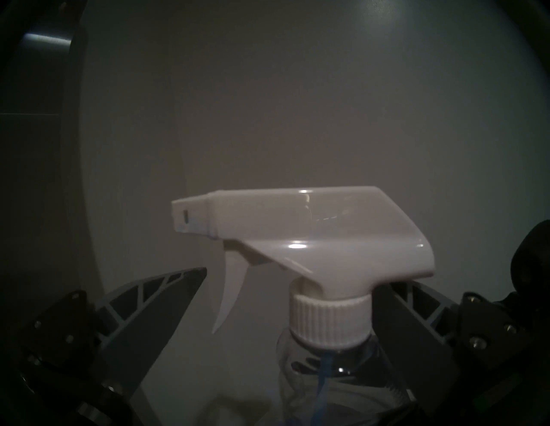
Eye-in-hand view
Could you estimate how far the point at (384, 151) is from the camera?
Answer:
around 35.8 cm
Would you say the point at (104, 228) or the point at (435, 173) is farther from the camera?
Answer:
the point at (435, 173)
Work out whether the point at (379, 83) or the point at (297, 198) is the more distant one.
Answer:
the point at (379, 83)
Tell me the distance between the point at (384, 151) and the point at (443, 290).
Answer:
around 29.5 cm
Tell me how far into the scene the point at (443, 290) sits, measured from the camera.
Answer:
around 36.1 cm
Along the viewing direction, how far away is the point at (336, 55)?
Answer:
around 35.1 cm
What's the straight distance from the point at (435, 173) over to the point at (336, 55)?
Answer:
around 28.3 cm
